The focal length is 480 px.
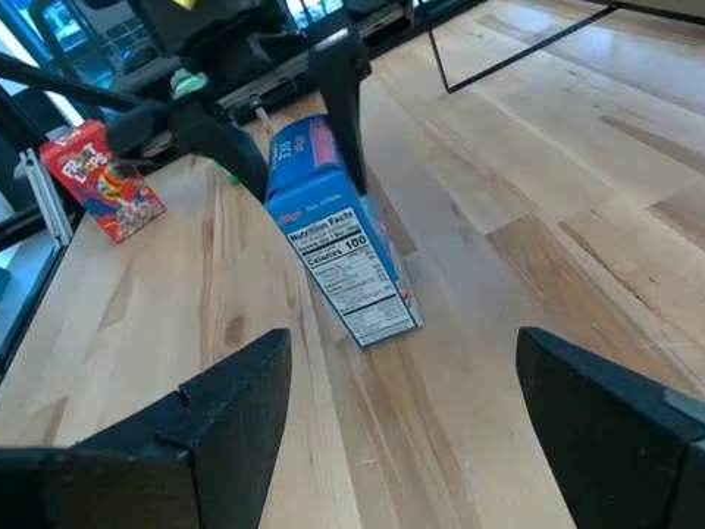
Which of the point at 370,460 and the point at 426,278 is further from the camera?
the point at 426,278

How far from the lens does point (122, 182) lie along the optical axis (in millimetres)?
564

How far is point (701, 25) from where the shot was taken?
41.5 centimetres

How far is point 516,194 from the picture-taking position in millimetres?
353

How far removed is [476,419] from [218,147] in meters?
0.198

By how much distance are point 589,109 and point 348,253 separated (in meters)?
0.276

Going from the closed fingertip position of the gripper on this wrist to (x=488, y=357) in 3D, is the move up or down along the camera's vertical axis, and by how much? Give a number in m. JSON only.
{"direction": "down", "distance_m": 0.033}

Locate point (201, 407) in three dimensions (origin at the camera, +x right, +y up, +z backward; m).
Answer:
(-0.022, -0.021, -0.069)

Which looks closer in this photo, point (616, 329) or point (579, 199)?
point (616, 329)

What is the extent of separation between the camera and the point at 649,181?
1.004 ft

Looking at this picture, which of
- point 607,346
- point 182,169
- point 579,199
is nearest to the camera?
point 607,346

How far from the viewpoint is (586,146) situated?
1.178 ft

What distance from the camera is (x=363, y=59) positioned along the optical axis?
254mm

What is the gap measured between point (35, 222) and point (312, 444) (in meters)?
0.708

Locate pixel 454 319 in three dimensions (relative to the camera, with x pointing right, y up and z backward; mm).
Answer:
(63, -34, -291)

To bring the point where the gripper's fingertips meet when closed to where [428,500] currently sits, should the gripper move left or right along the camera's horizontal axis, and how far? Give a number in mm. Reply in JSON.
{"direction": "right", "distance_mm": 22}

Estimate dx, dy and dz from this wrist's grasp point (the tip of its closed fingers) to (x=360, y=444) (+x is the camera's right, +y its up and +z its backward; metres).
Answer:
(-0.009, -0.079, -0.147)

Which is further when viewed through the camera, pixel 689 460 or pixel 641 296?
pixel 641 296

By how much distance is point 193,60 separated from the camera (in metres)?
0.246

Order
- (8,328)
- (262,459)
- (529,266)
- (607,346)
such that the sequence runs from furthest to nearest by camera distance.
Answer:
(8,328)
(529,266)
(607,346)
(262,459)

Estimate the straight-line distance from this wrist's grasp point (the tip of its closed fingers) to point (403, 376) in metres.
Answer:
0.174

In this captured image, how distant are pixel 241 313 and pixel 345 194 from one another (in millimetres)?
191

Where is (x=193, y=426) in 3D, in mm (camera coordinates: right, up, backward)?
(-21, -22, -64)

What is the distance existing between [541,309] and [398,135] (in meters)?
0.282

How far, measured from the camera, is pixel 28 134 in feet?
2.229

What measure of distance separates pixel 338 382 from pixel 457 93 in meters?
0.361

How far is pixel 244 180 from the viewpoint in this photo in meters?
0.270
